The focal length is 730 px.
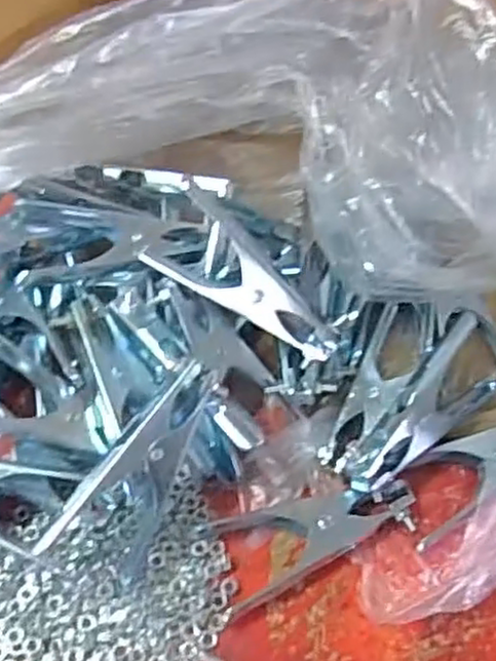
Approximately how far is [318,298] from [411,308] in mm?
77

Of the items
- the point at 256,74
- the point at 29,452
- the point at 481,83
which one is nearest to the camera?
the point at 481,83

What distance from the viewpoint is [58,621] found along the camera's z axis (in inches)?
16.30

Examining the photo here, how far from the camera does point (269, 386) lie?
1.550 ft

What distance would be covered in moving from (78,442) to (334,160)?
0.854 feet

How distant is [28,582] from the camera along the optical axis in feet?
1.40

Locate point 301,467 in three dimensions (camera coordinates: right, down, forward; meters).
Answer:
(0.035, 0.089, 0.469)

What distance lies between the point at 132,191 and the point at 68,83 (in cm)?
11.9

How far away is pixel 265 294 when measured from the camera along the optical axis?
0.45 m

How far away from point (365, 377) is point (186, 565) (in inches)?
6.59

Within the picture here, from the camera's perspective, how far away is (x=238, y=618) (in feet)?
1.39

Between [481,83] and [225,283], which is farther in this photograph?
[225,283]

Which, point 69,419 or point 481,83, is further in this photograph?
point 69,419

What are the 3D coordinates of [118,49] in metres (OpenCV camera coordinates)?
(-0.080, -0.174, 0.467)

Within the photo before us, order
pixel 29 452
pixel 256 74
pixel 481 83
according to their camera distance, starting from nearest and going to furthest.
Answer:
pixel 481 83, pixel 29 452, pixel 256 74

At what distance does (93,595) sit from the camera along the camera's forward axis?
0.42 meters

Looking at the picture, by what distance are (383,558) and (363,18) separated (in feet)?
1.11

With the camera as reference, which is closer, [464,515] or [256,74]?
[464,515]

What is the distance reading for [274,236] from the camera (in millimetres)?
534

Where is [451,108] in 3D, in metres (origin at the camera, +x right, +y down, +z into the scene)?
(0.118, -0.128, 0.422)

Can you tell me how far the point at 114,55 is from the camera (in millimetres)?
466

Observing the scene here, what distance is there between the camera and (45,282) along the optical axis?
0.51 metres

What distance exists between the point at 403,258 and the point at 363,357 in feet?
0.28
